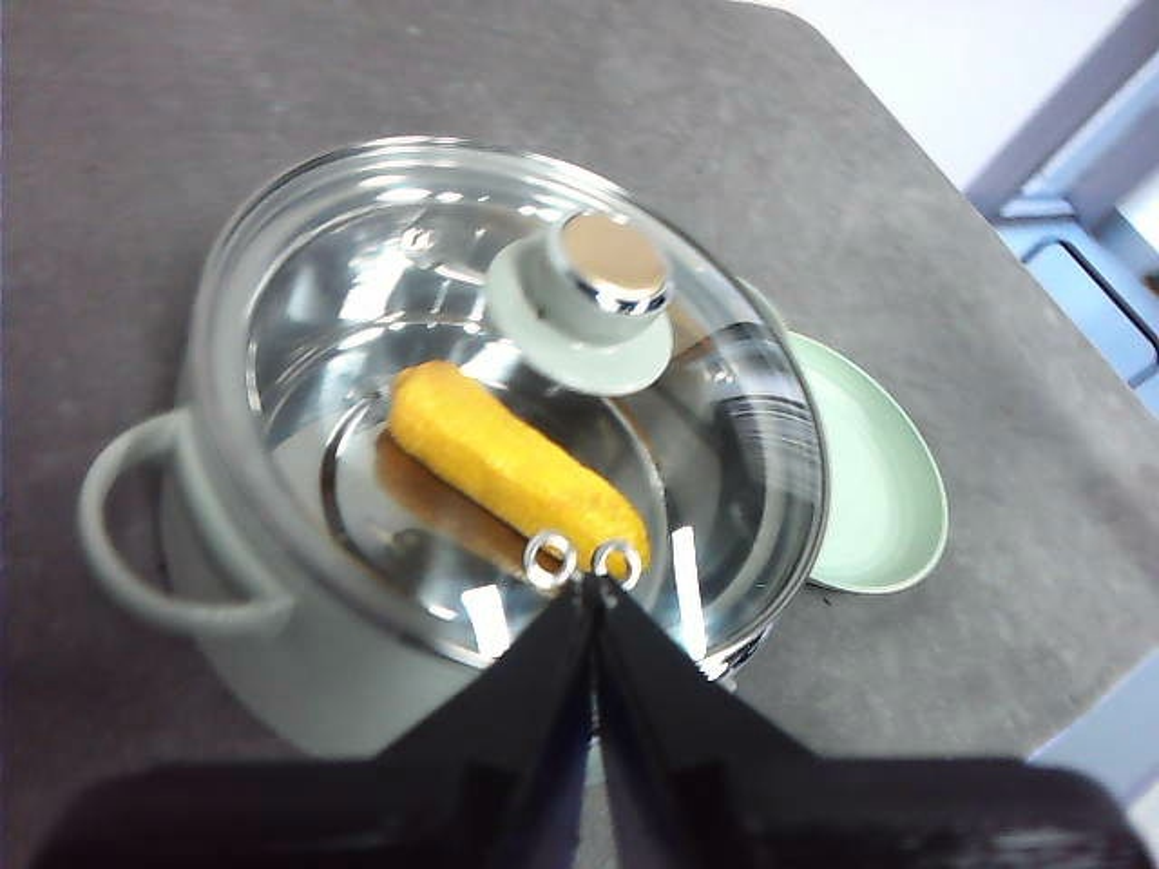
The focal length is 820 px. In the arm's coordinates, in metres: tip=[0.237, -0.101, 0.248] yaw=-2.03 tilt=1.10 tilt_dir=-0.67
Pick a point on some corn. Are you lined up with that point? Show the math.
Corn: pixel (498, 460)
Spot straight below the gripper: below the picture
Gap right in the picture: about 0.018 m
Gap up in the picture: about 0.146 m
Picture right, in the arm's axes = (cos(yaw), sin(yaw)) = (cos(-2.03), sin(-2.03)) = (-0.443, -0.896)
Picture up, in the arm's axes = (-sin(yaw), cos(yaw)) = (0.896, -0.443)
Move = gap right * picture right + gap up * picture up = 0.018 * (-0.443, -0.896) + 0.146 * (0.896, -0.443) = (0.123, -0.081) m
Goal = tip + move = (0.237, -0.101) + (0.123, -0.081) = (0.360, -0.182) m
Distance to move = sqrt(0.123^2 + (-0.081)^2) = 0.147 m
Lined up (within 0.02 m)? 0.147 >= 0.02, so no
